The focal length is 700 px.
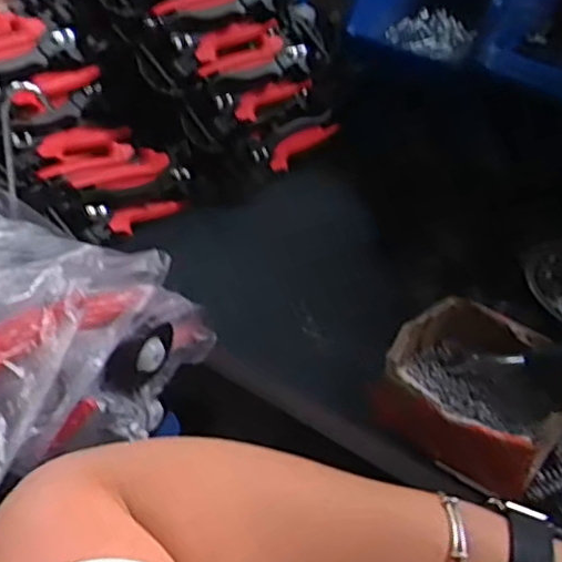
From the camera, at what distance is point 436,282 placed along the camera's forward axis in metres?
0.796

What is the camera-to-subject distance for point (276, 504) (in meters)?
0.315

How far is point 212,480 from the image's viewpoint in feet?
1.028

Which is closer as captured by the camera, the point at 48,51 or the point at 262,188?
the point at 48,51

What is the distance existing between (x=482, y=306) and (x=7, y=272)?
0.456 m

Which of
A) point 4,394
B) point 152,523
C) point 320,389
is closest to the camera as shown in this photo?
point 152,523

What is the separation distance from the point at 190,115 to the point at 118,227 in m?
0.169

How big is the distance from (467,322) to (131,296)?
33.1 cm

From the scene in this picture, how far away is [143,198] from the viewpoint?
0.860 metres

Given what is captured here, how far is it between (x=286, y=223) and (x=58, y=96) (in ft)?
1.085

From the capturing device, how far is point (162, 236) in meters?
0.858

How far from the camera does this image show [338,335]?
2.454ft

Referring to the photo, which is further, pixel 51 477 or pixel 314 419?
pixel 314 419

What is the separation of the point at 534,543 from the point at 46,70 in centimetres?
72.7

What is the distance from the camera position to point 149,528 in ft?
0.971

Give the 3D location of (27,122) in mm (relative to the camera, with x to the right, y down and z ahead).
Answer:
(-287, -179, 774)

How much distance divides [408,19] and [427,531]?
96.0 centimetres

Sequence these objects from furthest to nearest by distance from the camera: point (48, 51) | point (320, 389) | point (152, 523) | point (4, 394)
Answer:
point (48, 51) → point (320, 389) → point (4, 394) → point (152, 523)

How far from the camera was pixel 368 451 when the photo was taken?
689 millimetres

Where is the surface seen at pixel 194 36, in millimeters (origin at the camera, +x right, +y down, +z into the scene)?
(-108, -306, 870)

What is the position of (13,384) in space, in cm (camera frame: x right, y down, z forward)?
(-18.9, 7.3, 48.1)

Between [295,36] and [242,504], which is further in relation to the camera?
[295,36]

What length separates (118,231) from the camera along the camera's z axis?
83.9cm
